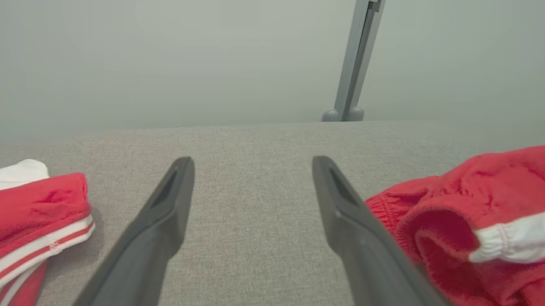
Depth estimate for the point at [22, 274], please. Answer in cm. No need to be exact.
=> Roughly 18 cm from the viewpoint.
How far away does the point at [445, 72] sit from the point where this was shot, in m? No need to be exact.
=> 0.76 m.
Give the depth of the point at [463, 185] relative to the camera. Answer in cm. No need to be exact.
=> About 19 cm.
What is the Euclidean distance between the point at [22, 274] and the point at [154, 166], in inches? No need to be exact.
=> Around 6 in, point to point.
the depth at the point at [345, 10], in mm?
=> 617 mm.
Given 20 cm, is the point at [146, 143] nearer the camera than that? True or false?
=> False
